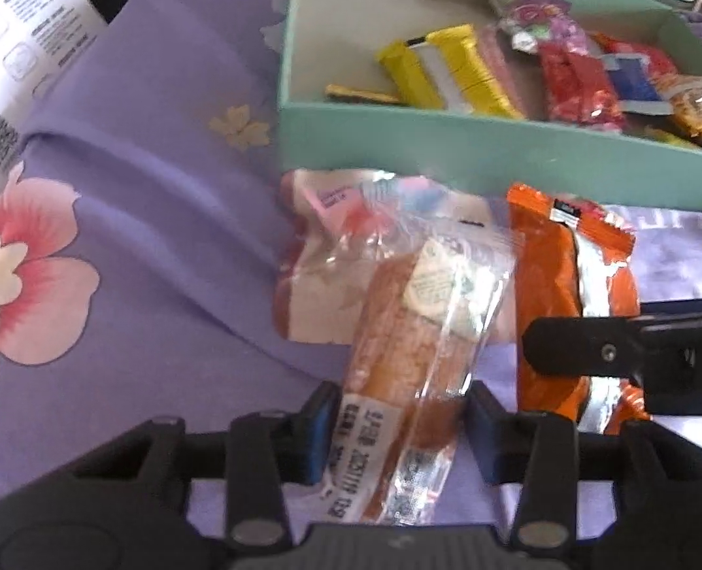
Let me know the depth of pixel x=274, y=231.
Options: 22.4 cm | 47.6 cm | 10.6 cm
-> 22.4 cm
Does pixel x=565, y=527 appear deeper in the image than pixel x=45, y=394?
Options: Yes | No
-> No
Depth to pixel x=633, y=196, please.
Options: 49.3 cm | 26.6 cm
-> 26.6 cm
